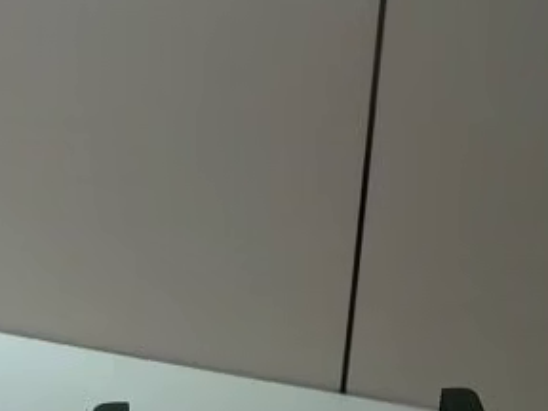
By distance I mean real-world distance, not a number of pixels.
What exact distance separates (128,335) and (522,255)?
295 millimetres

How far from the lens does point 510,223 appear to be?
475 mm

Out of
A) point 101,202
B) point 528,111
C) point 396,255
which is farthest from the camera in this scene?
point 101,202

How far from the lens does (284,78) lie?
0.486 metres

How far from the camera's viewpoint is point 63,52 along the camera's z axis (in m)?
0.520

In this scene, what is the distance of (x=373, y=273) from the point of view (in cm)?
51.0

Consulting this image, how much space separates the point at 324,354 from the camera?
53.7cm

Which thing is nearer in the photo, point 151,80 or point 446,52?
point 446,52

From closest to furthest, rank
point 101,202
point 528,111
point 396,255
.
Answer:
point 528,111 < point 396,255 < point 101,202

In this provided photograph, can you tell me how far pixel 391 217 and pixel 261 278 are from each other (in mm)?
103

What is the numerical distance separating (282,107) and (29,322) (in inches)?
10.79

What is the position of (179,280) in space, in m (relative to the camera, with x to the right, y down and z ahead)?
(-0.069, 0.055, 0.550)

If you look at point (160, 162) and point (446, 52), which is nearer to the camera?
point (446, 52)

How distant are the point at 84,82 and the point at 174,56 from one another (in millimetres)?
71

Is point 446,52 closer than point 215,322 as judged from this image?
Yes

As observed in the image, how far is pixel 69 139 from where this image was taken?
21.22 inches

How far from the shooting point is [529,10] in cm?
43.5

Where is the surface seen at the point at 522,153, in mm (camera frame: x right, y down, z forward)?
(152, -32, 460)

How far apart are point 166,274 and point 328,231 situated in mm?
127

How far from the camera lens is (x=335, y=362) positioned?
537 mm

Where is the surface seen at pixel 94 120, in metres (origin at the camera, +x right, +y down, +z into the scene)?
(-0.127, -0.060, 0.529)

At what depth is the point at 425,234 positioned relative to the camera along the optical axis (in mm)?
492

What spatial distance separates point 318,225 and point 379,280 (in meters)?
0.056
